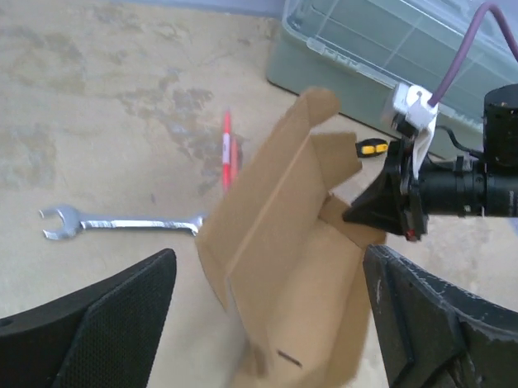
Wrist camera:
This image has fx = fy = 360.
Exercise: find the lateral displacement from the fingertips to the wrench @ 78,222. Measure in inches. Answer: 8.1 to the left
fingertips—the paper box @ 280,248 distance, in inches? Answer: 7.7
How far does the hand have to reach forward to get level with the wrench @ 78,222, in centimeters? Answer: 13.0
